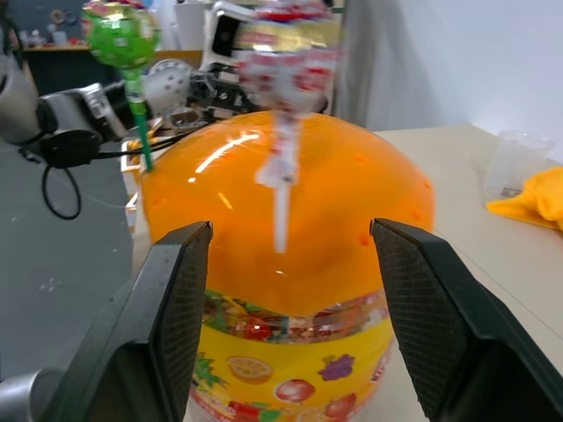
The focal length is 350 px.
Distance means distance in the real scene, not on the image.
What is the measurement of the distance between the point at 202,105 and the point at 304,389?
1.027 feet

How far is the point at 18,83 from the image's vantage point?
318mm

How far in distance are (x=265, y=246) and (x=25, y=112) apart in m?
0.334

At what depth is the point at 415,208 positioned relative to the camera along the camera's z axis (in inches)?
5.26

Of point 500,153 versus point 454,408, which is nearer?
point 454,408

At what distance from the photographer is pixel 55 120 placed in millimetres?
351

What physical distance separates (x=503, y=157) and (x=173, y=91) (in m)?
0.502

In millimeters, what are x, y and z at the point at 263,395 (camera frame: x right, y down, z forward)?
(-5, 87, 162)

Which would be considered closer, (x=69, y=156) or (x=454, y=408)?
(x=454, y=408)

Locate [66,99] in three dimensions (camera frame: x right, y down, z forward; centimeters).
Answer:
(-21.7, -11.6, 35.6)

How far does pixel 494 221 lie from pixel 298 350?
482 mm

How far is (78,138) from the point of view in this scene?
365 millimetres

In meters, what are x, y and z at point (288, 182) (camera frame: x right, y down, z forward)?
(0.004, -0.009, 0.113)

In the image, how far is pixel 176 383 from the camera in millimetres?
67

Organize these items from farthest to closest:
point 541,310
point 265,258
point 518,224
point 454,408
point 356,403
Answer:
point 518,224 > point 541,310 > point 356,403 > point 265,258 > point 454,408

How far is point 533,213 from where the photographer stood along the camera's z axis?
49.2 cm

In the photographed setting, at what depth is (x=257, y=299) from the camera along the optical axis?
4.86 inches

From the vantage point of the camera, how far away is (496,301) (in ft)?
0.203

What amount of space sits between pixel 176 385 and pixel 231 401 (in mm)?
122

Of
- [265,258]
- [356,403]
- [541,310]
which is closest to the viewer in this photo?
[265,258]

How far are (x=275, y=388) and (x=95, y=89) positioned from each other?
0.363 m

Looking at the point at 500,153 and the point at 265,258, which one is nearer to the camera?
the point at 265,258

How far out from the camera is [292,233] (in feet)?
0.379
